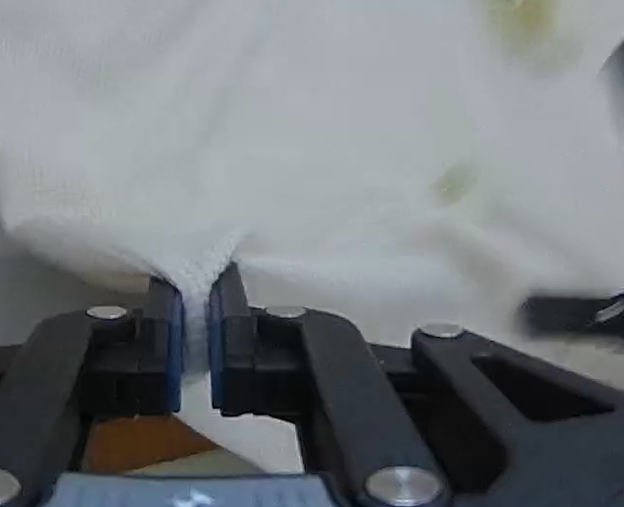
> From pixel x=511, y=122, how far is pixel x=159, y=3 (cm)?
Estimated: 23.4 cm.
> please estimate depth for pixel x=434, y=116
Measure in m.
Close to 0.395 m.
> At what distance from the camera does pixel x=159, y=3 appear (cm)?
Estimated at 31.7 cm.
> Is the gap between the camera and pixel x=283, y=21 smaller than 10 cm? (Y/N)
N
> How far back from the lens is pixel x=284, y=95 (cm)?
It's roughly 33.9 cm from the lens.
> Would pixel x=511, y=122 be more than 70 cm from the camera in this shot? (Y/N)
N
